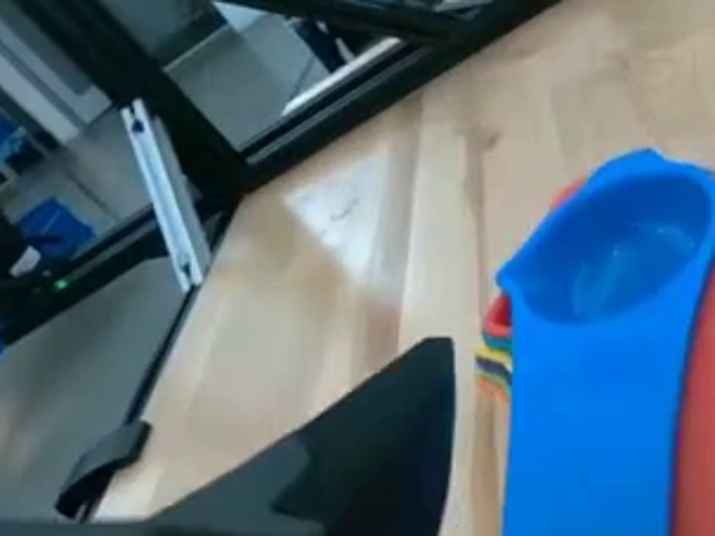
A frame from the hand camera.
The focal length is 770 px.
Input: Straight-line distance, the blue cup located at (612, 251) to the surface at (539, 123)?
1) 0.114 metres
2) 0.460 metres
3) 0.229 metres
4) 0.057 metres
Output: 3
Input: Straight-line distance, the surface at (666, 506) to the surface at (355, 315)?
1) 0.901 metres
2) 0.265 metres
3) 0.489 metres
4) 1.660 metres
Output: 2
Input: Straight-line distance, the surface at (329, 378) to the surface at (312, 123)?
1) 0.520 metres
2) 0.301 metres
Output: 2
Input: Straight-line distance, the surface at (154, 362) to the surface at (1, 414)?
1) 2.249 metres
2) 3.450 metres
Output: 2
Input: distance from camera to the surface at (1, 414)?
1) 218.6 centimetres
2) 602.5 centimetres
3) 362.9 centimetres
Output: 3
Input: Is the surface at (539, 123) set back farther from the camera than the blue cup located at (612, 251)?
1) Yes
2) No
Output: 1
